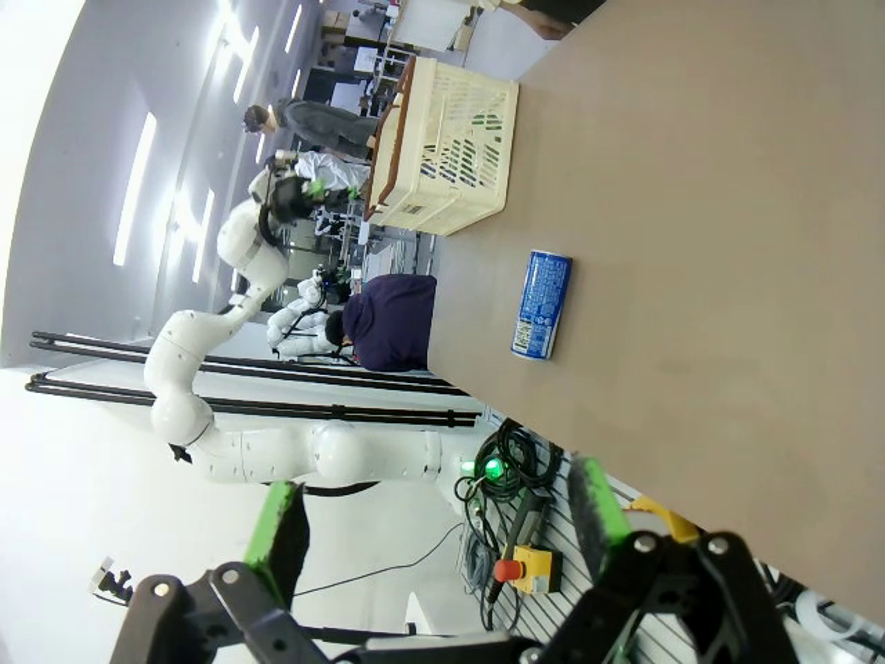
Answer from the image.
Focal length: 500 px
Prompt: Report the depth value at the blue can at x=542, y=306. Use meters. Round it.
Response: 0.59

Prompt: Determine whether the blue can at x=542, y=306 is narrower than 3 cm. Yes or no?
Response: no

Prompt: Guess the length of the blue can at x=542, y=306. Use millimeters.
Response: 132

